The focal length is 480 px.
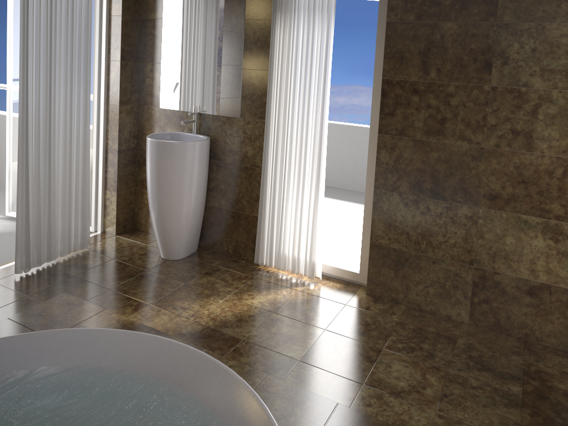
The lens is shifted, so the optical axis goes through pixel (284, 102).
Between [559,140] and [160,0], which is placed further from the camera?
[160,0]

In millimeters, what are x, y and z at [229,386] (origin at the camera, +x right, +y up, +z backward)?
(-219, -1152, -1944)

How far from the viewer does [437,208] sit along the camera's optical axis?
9.56 ft

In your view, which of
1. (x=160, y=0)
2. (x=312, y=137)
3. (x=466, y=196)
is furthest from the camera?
(x=160, y=0)

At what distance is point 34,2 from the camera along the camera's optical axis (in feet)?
10.2

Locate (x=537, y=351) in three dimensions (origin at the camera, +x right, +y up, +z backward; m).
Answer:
(1.38, -1.36, -2.61)

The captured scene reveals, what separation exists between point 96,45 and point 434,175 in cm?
275

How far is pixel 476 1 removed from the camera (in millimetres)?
2753

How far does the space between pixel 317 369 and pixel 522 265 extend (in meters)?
1.30

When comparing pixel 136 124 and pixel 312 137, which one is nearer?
pixel 312 137

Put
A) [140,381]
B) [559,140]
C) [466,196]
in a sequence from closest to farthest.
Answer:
[140,381], [559,140], [466,196]

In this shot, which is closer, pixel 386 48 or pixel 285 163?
pixel 386 48

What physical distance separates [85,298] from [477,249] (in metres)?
2.36

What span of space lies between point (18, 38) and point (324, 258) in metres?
3.16

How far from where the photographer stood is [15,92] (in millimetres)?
4157

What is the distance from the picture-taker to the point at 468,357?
2.53 metres

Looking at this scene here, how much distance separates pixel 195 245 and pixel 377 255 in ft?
4.59

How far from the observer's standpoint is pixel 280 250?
3.38m

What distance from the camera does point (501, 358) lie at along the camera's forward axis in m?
2.53

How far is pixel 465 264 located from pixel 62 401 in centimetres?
219

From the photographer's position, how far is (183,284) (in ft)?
10.3

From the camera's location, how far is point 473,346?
8.62 feet

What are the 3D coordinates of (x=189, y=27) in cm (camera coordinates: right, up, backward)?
(-73, 58, -371)
